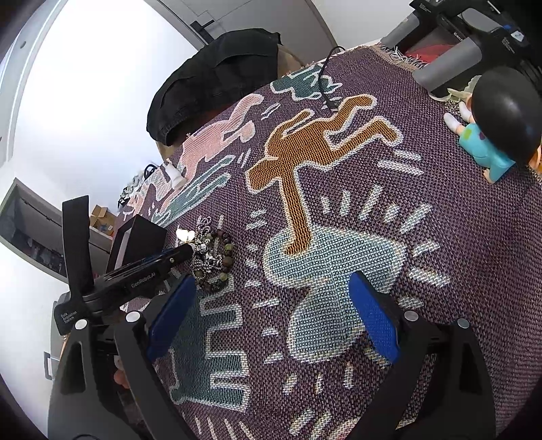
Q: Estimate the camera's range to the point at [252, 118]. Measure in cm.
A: 33.1 cm
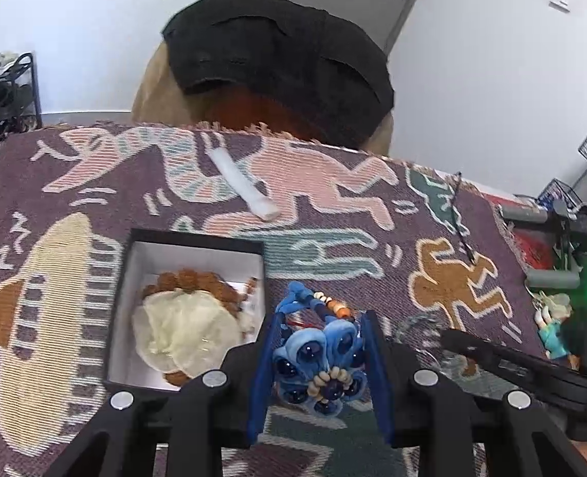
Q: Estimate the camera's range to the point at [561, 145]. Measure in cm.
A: 64.4 cm
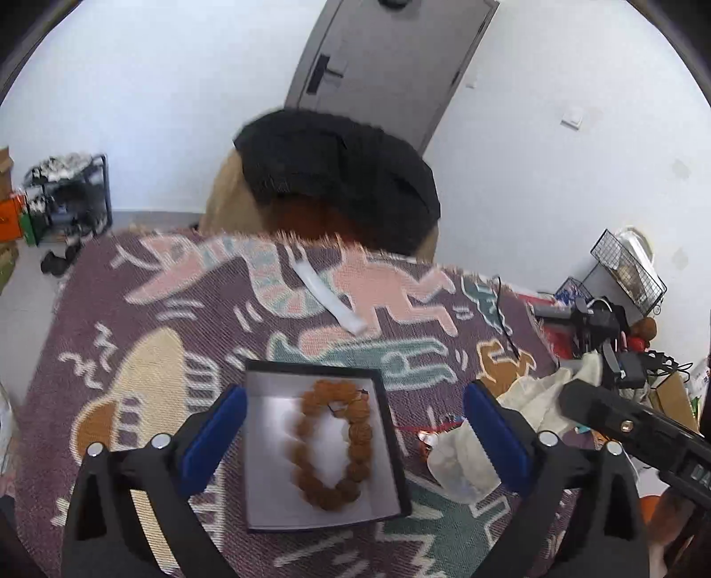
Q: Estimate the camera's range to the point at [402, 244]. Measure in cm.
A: 57.2 cm
